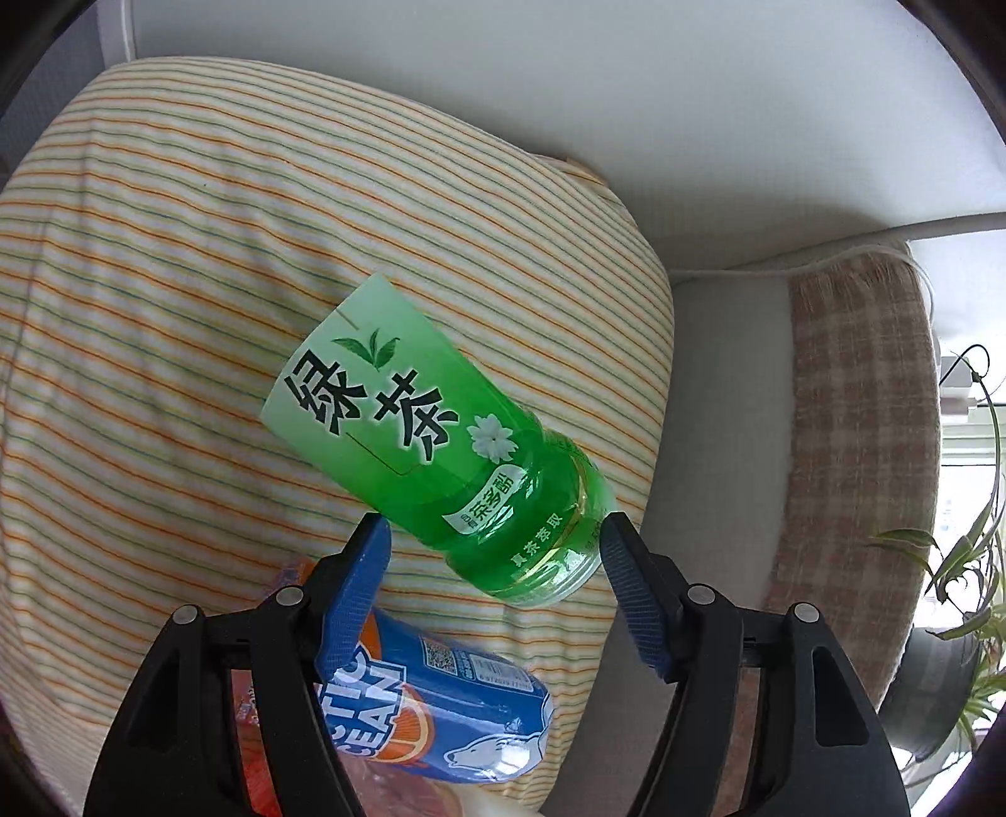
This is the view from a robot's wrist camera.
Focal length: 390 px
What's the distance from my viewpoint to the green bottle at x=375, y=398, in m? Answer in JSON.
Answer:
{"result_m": 0.099}
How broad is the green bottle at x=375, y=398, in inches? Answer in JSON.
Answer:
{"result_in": 1.9}
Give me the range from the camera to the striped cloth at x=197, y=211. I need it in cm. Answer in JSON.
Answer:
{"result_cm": 10.8}
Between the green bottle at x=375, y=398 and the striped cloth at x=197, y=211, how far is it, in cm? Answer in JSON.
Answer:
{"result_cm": 12.4}
